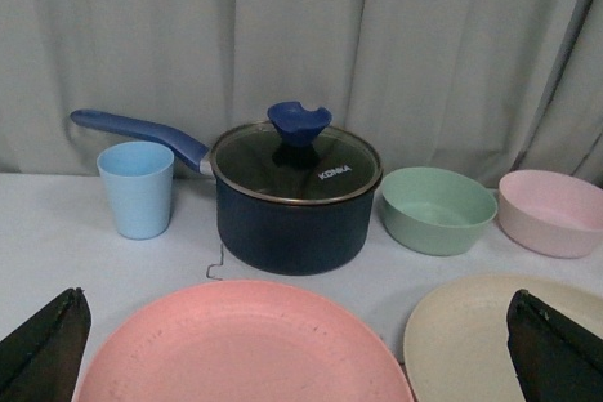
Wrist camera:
Prompt: Suppose a robot drags the blue cup a little to the left. Relative to the image, is that away from the centre or toward the centre?
Response: away from the centre

Prompt: After the wrist spins the camera 360 degrees about its viewing axis, where does the blue cup appear, right or left?
Response: left

